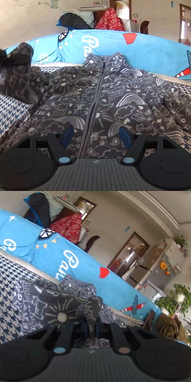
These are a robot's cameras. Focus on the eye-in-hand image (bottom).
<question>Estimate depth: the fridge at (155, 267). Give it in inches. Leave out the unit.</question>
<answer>75.1</answer>
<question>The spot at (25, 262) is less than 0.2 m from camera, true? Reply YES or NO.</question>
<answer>NO</answer>
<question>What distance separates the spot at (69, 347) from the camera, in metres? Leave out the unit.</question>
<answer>0.060</answer>
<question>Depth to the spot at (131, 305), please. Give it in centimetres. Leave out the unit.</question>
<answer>64.0</answer>
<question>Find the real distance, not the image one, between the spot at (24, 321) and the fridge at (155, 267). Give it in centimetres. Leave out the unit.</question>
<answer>222.1</answer>
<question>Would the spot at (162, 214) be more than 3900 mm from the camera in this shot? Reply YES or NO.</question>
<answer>NO</answer>
